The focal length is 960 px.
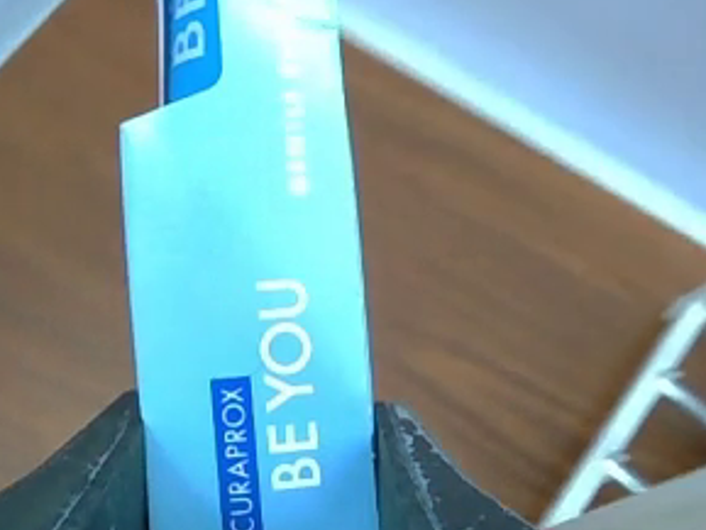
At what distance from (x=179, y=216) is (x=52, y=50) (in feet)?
1.460

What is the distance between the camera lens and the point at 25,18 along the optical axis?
0.545 meters

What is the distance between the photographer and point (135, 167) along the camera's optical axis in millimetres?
135

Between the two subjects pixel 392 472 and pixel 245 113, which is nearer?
pixel 392 472

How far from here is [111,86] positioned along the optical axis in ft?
1.758

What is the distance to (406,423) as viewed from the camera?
127 millimetres

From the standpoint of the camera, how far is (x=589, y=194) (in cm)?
57.5

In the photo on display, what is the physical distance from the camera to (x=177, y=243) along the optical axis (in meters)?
0.134

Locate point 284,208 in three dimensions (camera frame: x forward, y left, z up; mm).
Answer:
(134, 10, 8)

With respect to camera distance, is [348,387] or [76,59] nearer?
[348,387]

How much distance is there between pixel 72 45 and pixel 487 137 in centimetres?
25.0

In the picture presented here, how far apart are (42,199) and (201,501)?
1.318 feet

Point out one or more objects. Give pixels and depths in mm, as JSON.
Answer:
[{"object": "slim light-blue cardboard toothpaste box", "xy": [247, 255], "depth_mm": 133}]

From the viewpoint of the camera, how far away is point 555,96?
0.592m

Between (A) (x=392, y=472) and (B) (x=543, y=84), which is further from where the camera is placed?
(B) (x=543, y=84)

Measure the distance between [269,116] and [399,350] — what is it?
380 mm

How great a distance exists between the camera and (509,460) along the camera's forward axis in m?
0.495

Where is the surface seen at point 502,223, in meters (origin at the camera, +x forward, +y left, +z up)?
(0.553, -0.085, 0.024)
